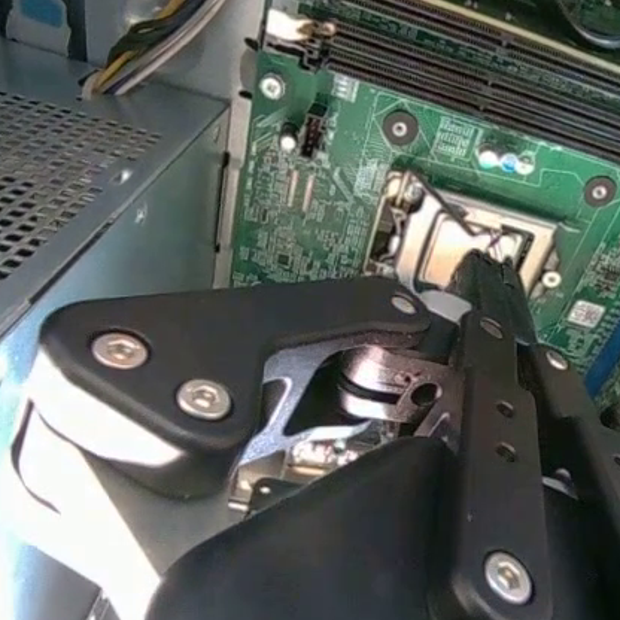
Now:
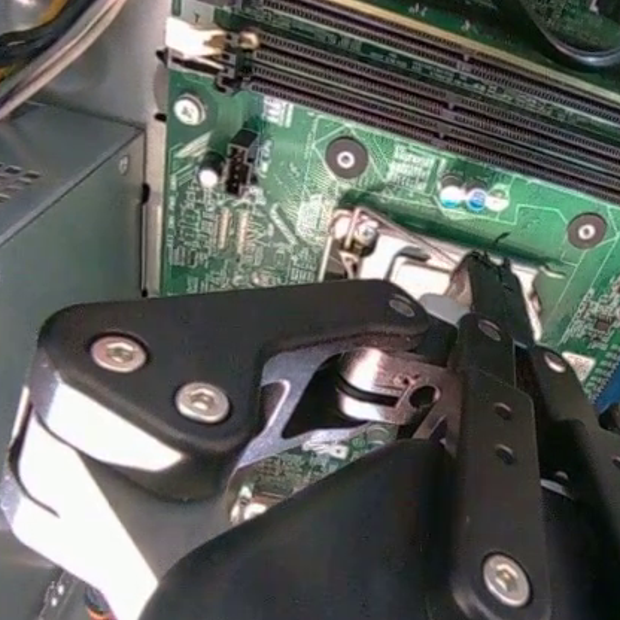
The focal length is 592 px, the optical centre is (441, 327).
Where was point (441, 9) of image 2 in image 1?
[489, 3]
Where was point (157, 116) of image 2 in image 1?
[241, 94]
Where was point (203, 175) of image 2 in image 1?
[284, 140]
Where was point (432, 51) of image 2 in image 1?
[476, 37]
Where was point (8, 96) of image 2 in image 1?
[131, 74]
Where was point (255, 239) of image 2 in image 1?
[319, 198]
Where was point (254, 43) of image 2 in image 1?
[331, 31]
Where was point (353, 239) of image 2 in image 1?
[403, 198]
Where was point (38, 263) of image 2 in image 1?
[164, 205]
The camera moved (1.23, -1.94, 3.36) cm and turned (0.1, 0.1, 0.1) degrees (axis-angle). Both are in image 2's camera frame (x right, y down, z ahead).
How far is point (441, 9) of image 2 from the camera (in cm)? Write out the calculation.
In image 1: (489, 3)
Lens distortion: small
With the camera's turn undone = (489, 3) rotated by (-0.1, -0.1, -0.1) degrees = (487, 4)
Disparity in x = 487 - 441 = 46 px
Pixels from centre = 487 - 441 = 46 px
Depth = (focal length * move right - pixels from centre * move ahead) / disparity = (592 * 1.23 - 46 * 3.36) / 46 = (728.16 - 154.56) / 46 = 573.6 / 46 = 12.5 cm
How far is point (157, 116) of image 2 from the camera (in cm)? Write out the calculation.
In image 1: (241, 94)
Lens distortion: small
With the camera's turn undone = (241, 94) rotated by (-0.1, -0.1, -0.1) degrees = (240, 95)
Disparity in x = 240 - 157 = 83 px
Pixels from centre = 240 - 441 = -201 px
Depth = (focal length * move right - pixels from centre * move ahead) / disparity = (592 * 1.23 - (-201) * 3.36) / 83 = (728.16 - (-675.36)) / 83 = 1403.52 / 83 = 16.9 cm
